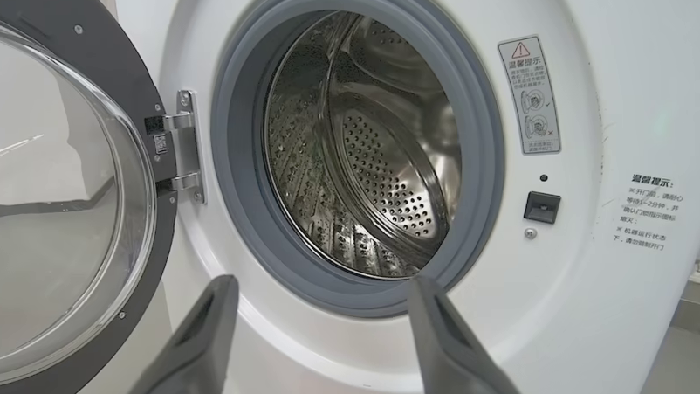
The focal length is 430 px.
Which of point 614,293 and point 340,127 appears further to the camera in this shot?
point 340,127

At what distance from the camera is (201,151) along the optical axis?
51.5 cm

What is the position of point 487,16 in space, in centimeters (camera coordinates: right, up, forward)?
(9.4, 12.5, 31.3)

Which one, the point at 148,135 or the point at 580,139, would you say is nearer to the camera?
the point at 580,139

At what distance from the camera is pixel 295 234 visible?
0.561 meters

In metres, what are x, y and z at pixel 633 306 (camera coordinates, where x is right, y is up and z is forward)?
(0.189, -0.074, 0.302)

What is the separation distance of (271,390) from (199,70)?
0.414m

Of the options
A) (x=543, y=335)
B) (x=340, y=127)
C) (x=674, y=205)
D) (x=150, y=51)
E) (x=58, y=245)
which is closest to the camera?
(x=674, y=205)

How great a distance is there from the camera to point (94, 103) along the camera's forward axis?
1.362ft

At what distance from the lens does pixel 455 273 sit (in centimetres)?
37.9

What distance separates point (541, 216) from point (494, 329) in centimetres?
11.0

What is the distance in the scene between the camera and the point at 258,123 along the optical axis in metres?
0.529

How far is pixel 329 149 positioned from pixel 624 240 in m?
0.515

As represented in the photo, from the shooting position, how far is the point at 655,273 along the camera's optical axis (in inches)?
11.42

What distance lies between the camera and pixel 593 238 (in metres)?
0.304

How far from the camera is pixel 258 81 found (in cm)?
48.7

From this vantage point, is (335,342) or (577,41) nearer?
(577,41)

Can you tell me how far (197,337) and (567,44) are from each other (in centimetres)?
29.7

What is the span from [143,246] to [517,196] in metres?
0.398

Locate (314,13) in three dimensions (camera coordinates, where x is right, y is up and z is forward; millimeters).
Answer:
(-35, 174, 413)

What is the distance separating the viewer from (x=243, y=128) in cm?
50.6

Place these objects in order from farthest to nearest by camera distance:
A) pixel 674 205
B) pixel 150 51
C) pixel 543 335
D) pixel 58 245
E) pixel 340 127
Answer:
1. pixel 340 127
2. pixel 150 51
3. pixel 58 245
4. pixel 543 335
5. pixel 674 205

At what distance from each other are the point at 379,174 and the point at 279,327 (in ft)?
1.087
